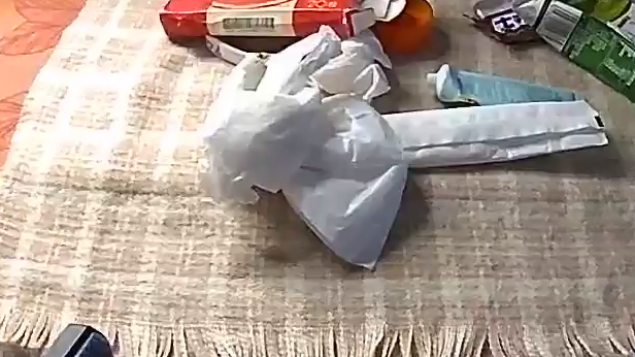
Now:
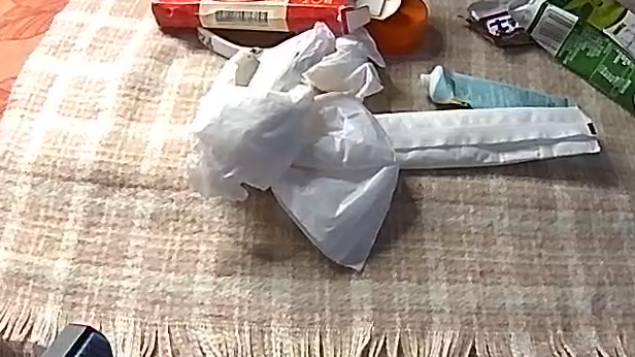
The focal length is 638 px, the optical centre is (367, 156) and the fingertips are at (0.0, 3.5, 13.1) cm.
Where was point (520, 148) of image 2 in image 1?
[527, 142]
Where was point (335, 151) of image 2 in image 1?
[344, 151]
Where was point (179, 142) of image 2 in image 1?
[190, 149]
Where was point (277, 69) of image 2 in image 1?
[285, 73]
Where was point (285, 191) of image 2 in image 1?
[295, 193]
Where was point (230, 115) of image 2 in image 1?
[239, 119]
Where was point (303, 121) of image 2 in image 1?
[311, 123]
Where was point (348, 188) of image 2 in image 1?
[358, 187]
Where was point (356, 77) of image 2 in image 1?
[363, 79]
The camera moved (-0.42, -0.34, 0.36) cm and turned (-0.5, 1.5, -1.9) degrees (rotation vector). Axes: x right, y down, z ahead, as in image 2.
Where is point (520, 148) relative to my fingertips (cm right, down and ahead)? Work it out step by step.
Same point in image 1: (527, 142)
Lens distortion: too large to triangulate
Depth by eye ≈ 36.4 cm
Right of the camera ≈ 8.9 cm
Down from the camera ≈ -0.5 cm
From the fingertips = (right, down, depth) − fingertips = (8.9, -0.5, 36.4) − (0.0, 3.5, 13.1) = (8.9, -4.0, 23.3) cm
Between the fingers? no
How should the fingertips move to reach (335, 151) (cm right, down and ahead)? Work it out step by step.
Same point in image 1: (344, 151)
Lens distortion: small
With the camera's turn undone = (344, 151) rotated by (0.5, -1.5, 1.9) degrees = (328, 144)
Shift in x = 328 − 335 = -7 px, too small to triangulate
Depth by eye ≈ 32.8 cm
Right of the camera = (x − centre x) × depth / focal length = (335 − 367) × 32.8 / 638 = -1.6 cm
Down from the camera = (y − centre y) × depth / focal length = (151 − 156) × 32.8 / 638 = -0.3 cm
From the fingertips = (right, down, depth) − fingertips = (-1.6, -0.3, 32.8) − (0.0, 3.5, 13.1) = (-1.6, -3.8, 19.7) cm
Between the fingers? no
